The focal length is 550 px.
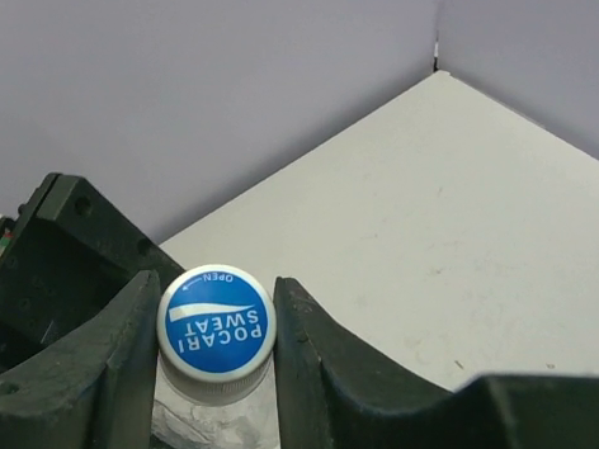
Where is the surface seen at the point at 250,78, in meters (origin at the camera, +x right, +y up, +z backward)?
(-0.067, 0.198, -0.740)

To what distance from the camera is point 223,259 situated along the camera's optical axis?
0.781 meters

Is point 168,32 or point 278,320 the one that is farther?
point 168,32

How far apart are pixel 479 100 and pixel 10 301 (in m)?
0.841

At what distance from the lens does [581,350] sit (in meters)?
0.644

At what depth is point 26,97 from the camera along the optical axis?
0.562 metres

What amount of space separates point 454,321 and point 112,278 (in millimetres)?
537

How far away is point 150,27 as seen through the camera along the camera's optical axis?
1.983ft

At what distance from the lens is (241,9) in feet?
2.186

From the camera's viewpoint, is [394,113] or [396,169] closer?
[396,169]

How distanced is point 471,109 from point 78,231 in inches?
31.39

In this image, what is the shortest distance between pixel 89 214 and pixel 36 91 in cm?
44.0

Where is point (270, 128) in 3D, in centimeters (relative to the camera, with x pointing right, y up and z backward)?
(-4.4, 14.3, -82.1)

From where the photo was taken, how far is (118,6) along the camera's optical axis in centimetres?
56.7

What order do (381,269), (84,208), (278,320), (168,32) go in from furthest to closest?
(381,269) > (168,32) > (84,208) > (278,320)

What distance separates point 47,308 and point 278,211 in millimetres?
623

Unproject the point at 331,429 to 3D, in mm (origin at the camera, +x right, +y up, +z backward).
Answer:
(4, -26, -71)

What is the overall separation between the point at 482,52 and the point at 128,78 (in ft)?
1.769

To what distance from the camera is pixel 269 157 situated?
85.7 cm

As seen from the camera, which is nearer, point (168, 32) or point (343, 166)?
point (168, 32)

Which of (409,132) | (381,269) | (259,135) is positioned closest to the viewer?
(381,269)

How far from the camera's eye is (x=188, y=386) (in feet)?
0.427

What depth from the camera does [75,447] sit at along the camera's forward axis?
61mm
